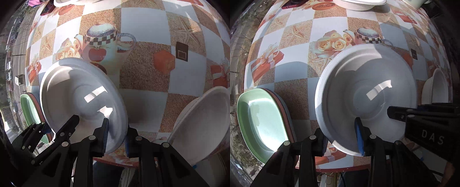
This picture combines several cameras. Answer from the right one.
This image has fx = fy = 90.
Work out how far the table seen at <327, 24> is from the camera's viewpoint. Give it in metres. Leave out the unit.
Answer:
0.122
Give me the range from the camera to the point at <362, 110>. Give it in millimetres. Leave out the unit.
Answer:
129
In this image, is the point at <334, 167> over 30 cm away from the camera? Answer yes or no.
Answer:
no
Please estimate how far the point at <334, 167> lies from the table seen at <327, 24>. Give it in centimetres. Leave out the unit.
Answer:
28.1
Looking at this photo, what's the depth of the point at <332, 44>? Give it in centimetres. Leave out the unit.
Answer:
12.6
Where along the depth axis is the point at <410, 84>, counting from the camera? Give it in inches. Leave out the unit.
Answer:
3.6
